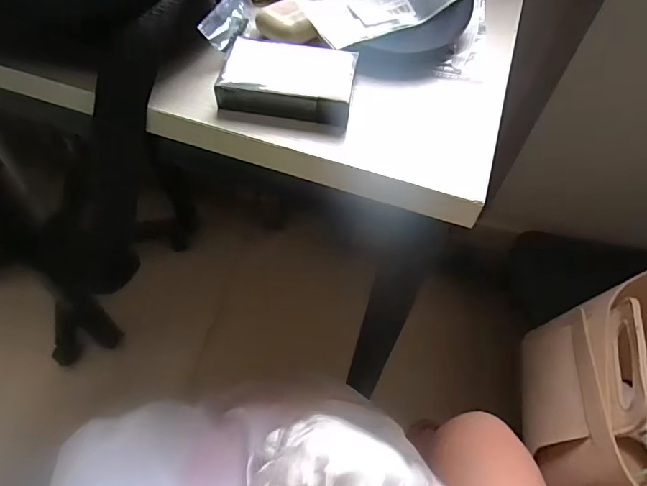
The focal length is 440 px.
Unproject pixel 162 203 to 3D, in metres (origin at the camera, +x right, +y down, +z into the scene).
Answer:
(-0.385, -0.094, 1.056)

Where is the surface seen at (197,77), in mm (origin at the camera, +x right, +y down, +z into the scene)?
(-91, -120, 319)

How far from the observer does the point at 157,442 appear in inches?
14.24

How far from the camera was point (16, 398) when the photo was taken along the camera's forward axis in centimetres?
101.7

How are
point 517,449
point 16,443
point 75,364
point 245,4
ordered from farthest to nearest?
point 75,364, point 16,443, point 517,449, point 245,4

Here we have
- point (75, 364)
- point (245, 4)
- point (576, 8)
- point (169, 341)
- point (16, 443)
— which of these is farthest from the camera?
point (169, 341)

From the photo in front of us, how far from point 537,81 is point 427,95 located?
0.58 metres

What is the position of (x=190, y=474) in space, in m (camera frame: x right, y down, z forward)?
(-0.104, 0.181, 0.344)

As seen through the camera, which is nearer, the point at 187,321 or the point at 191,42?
the point at 191,42

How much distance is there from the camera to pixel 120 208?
0.99 meters

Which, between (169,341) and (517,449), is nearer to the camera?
(517,449)

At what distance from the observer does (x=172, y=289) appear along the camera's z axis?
105.2 centimetres

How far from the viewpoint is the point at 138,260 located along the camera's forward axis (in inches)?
40.45

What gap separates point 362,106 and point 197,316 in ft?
2.81

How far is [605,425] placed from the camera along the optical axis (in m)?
0.47

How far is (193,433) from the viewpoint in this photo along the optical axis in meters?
0.38

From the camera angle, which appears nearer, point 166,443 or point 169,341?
point 166,443

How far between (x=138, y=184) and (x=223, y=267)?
27.3 centimetres

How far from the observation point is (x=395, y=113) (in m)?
0.33

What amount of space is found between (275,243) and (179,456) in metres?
0.75

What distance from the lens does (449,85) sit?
333 millimetres

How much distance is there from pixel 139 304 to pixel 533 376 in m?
0.82

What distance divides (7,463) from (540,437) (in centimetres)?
91.7
